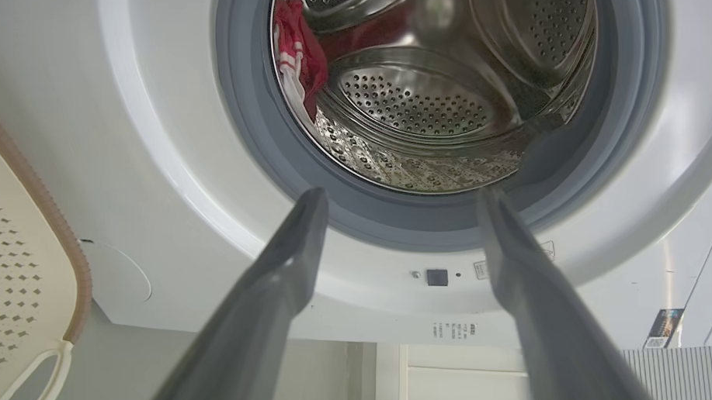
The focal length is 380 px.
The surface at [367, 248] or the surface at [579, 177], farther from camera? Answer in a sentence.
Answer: That's the surface at [367, 248].
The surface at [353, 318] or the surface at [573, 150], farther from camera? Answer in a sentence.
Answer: That's the surface at [353, 318].
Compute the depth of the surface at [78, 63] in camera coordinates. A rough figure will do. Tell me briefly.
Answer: Estimated at 341 mm.
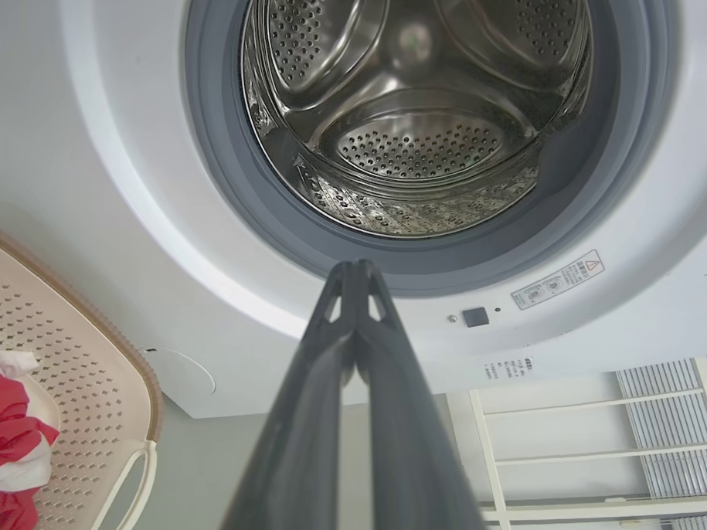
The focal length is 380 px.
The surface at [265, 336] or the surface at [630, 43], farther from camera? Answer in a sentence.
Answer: That's the surface at [265, 336].
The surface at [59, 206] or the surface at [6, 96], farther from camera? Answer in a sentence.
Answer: That's the surface at [59, 206].
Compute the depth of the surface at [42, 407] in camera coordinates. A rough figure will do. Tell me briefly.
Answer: Estimated at 435 mm.
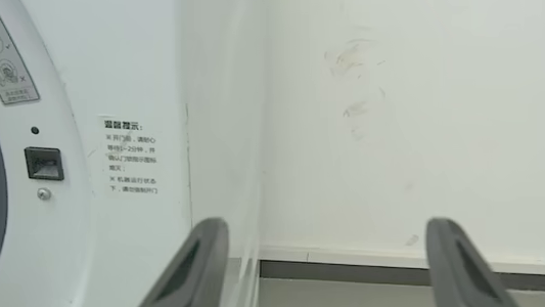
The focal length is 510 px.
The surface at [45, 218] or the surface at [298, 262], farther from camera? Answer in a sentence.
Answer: That's the surface at [298, 262].
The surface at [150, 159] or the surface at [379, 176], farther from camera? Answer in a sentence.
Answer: That's the surface at [379, 176].
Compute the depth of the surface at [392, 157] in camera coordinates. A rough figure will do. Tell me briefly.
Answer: Estimated at 964 mm.
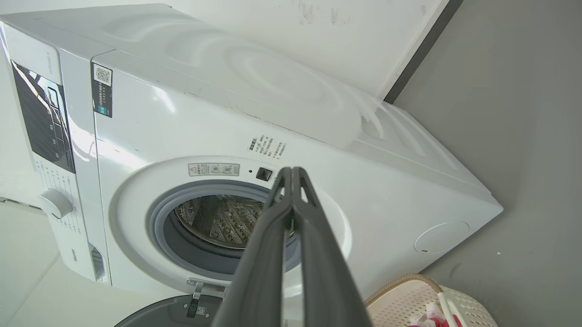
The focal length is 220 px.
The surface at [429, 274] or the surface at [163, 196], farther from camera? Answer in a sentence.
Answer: That's the surface at [429, 274].
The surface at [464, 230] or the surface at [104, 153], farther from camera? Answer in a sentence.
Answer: That's the surface at [464, 230].
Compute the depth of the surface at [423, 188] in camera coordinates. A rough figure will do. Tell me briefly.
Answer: Estimated at 380 mm.
